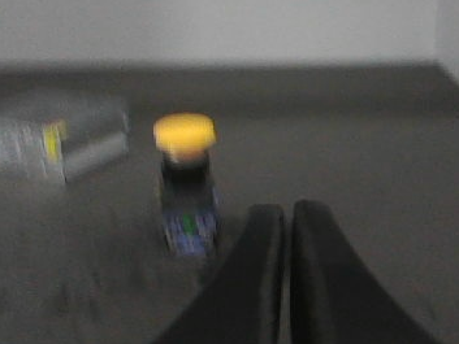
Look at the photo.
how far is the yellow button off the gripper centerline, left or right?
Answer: left: 61 mm
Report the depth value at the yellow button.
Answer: about 410 mm
